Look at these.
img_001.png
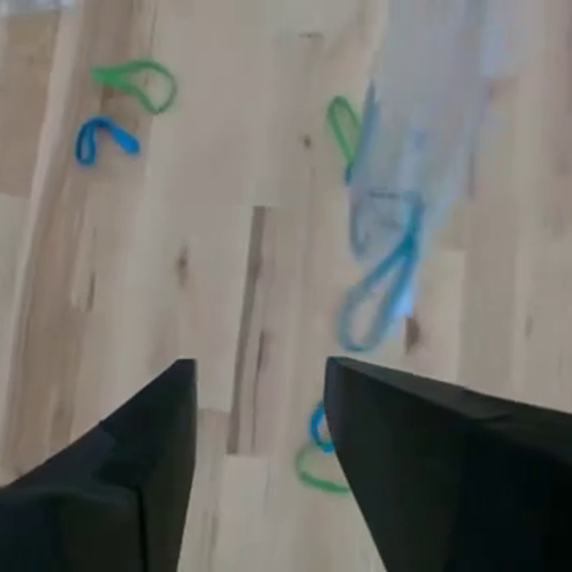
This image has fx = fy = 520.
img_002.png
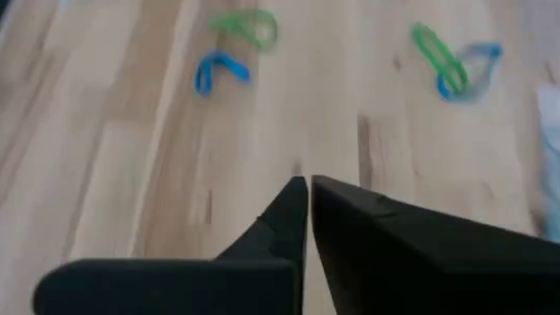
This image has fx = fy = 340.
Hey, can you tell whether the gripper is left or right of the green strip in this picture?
left
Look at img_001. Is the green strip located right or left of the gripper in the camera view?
left
